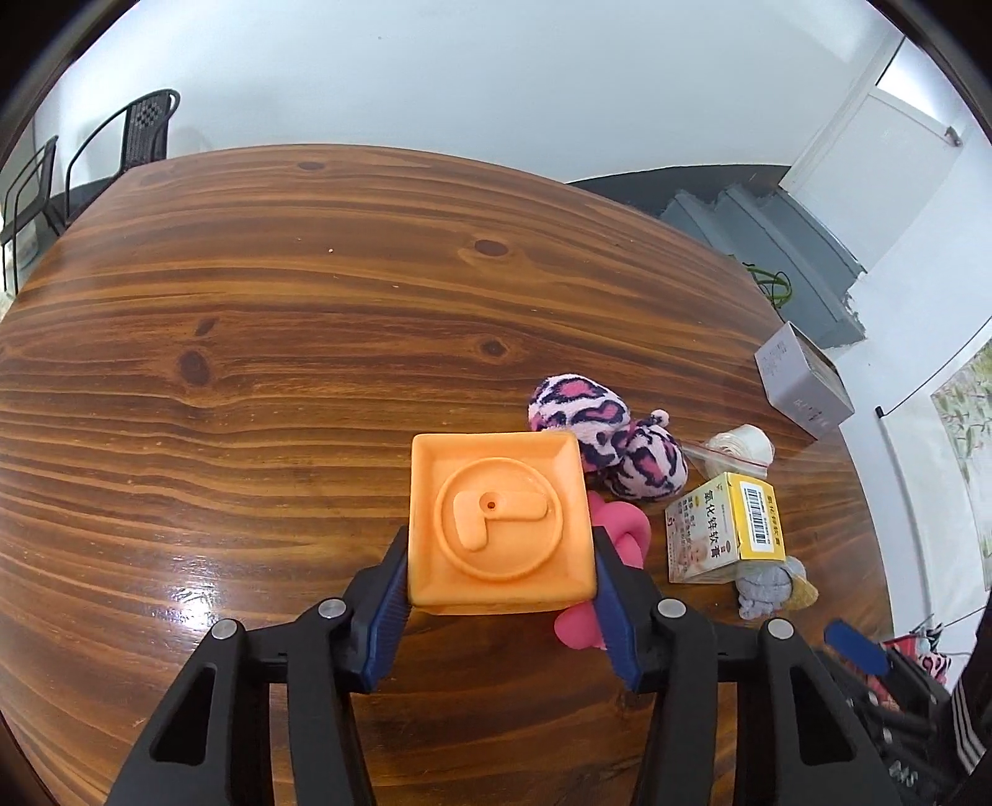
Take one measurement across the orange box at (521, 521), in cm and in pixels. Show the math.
Actual size ≈ 5.1 cm
Opposite edges: (409, 525), (589, 520)
Size in pixels = sqrt((589 - 409)^2 + (525 - 520)^2) = 180 px
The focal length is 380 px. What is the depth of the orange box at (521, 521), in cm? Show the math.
Distance from the camera = focal length * actual size / size in pixels = 380 * 5.1 / 180 = 10.8 cm
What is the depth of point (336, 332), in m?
0.19
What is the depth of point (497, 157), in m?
1.30
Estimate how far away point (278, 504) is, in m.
0.14
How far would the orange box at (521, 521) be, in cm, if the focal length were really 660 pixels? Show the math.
Distance from the camera = focal length * actual size / size in pixels = 660 * 5.1 / 180 = 18.7 cm
